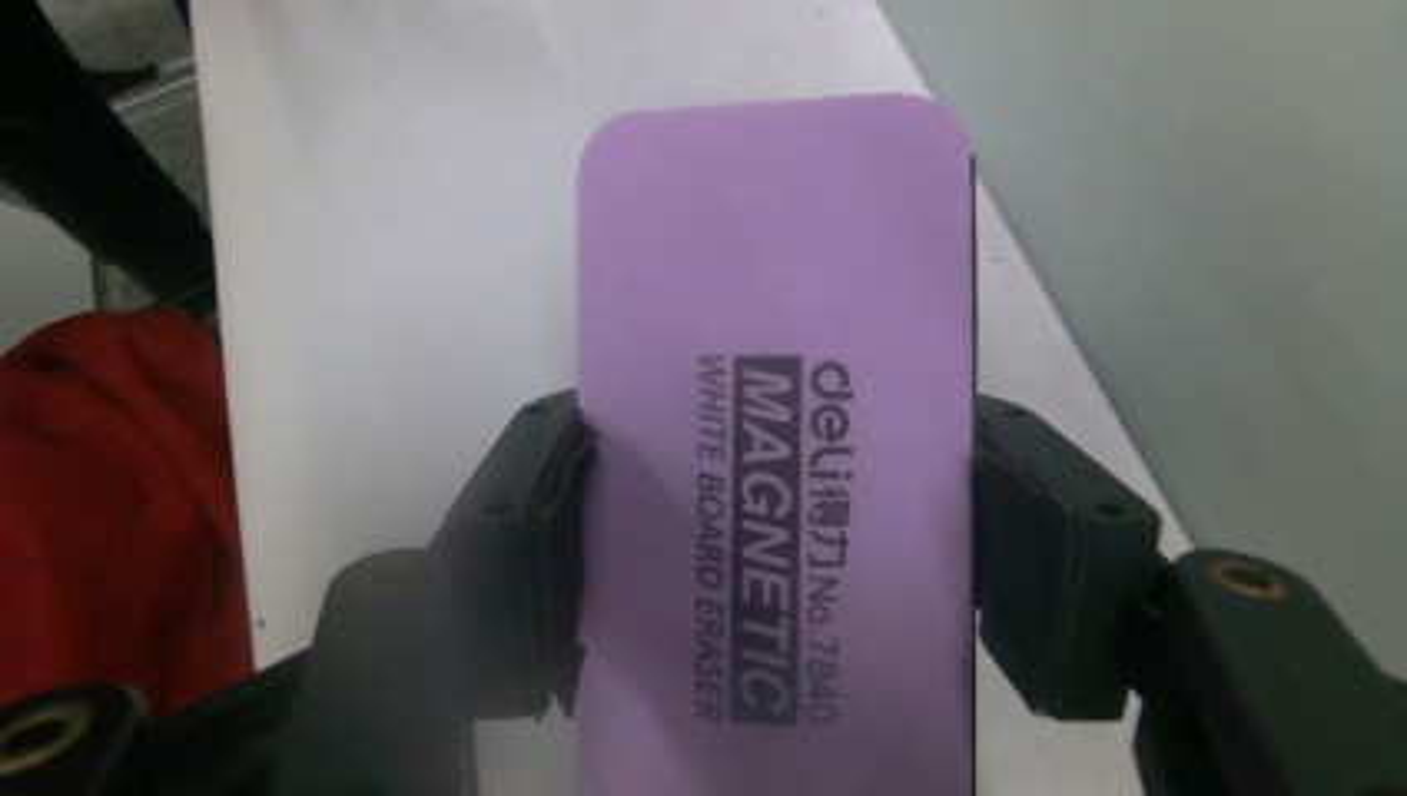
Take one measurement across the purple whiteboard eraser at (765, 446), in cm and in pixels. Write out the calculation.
True size ≈ 4.2 cm
Edges: (598, 446), (970, 446)
Apparent size = 970 - 598 = 372 px
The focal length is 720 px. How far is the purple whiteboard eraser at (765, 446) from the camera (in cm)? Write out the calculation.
Depth = focal length · true size / apparent size = 720 · 4.2 / 372 = 8.1 cm
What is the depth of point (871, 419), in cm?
7.8
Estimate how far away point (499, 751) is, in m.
0.14
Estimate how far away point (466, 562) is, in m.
0.07
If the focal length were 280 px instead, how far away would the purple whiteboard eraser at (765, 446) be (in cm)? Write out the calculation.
Depth = focal length · true size / apparent size = 280 · 4.2 / 372 = 3.2 cm
